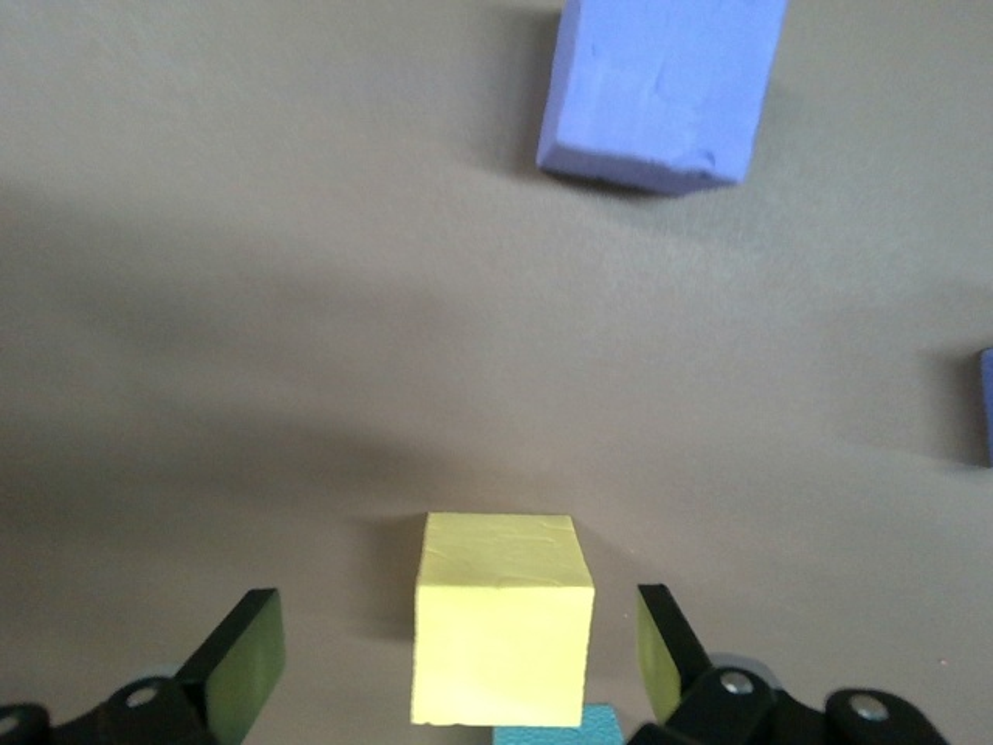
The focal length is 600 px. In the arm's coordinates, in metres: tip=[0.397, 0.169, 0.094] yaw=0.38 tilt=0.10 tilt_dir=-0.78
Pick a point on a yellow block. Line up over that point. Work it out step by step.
Yellow block: pixel (505, 582)
Spot straight below the gripper: (464, 465)
Error right in the picture ≈ 0.015 m
Error up in the picture ≈ -0.024 m
Picture right, in the arm's axes = (cos(yaw), sin(yaw)) = (cos(0.38), sin(0.38)) = (0.929, 0.371)
Picture up, in the arm's axes = (-sin(yaw), cos(yaw)) = (-0.371, 0.929)
Move = error right × picture right + error up × picture up = 0.015 × (0.929, 0.371) + (-0.024) × (-0.371, 0.929) = (0.023, -0.017) m
Goal = tip + move = (0.397, 0.169) + (0.023, -0.017) = (0.420, 0.152) m
Length of the move = √(0.023² + (-0.017)²) = 0.029 m
Lined up before moving (within 0.02 m)? 0.029 ≥ 0.02, so no
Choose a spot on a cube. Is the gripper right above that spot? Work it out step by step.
Cube: pixel (660, 81)
Spot straight below the gripper: (464, 465)
Error right in the picture ≈ 0.064 m
Error up in the picture ≈ 0.141 m
Picture right, in the arm's axes = (cos(yaw), sin(yaw)) = (cos(0.38), sin(0.38)) = (0.929, 0.371)
Picture up, in the arm's axes = (-sin(yaw), cos(yaw)) = (-0.371, 0.929)
Move = error right × picture right + error up × picture up = 0.064 × (0.929, 0.371) + 0.141 × (-0.371, 0.929) = (0.007, 0.155) m
Goal = tip + move = (0.397, 0.169) + (0.007, 0.155) = (0.404, 0.324) m
Length of the move = √(0.007² + 0.155²) = 0.155 m
Lined up (within 0.02 m)? 0.155 ≥ 0.02, so no
